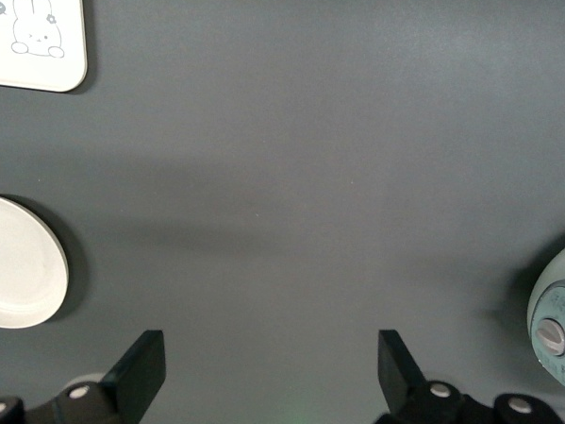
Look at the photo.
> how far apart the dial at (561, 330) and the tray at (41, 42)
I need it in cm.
Approx. 65.6 cm
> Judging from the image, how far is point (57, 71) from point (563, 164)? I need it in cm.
Approx. 59.8 cm
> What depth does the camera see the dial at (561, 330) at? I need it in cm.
Approx. 38.8 cm
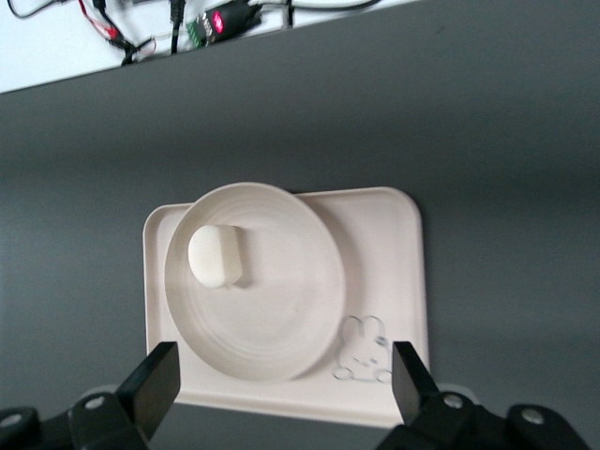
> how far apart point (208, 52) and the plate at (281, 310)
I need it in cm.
Approx. 29.8 cm
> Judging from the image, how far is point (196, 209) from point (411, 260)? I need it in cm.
Approx. 22.5 cm
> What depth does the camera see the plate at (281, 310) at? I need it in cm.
Approx. 37.6 cm
